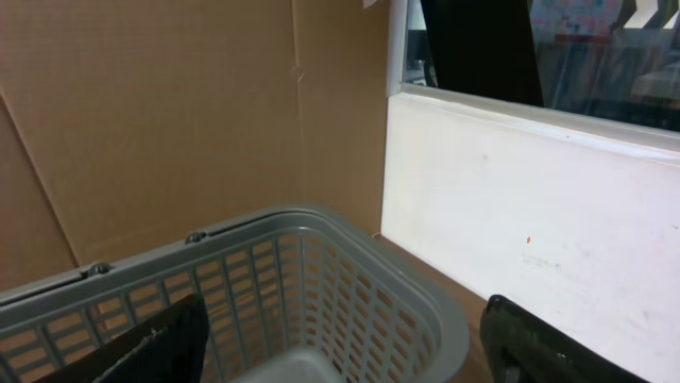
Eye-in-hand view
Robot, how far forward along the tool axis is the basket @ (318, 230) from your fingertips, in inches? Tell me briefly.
Something like 12.4 in.
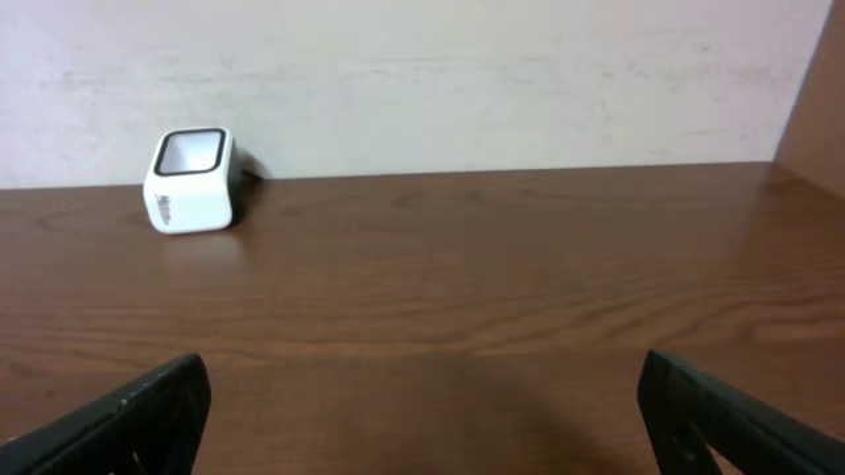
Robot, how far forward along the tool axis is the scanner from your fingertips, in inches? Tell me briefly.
Something like 14.4 in.
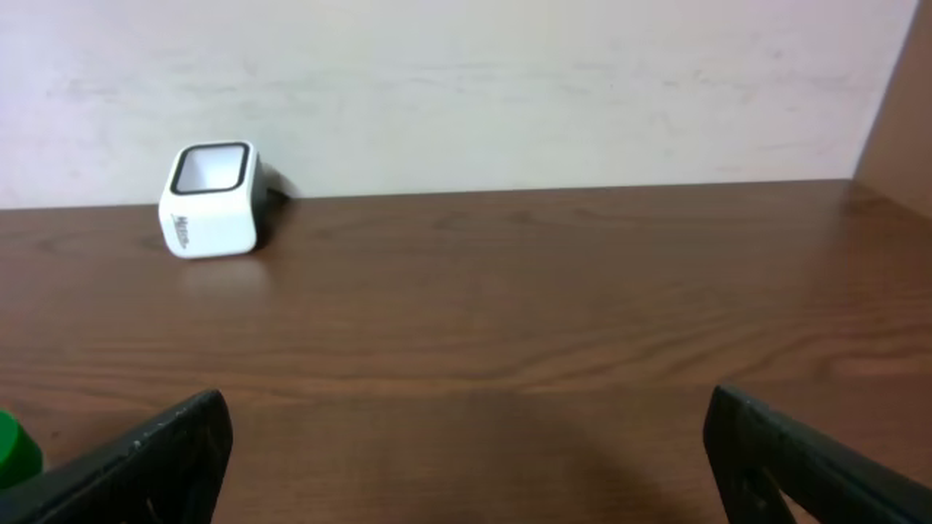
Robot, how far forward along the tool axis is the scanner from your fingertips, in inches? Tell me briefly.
Something like 14.4 in.
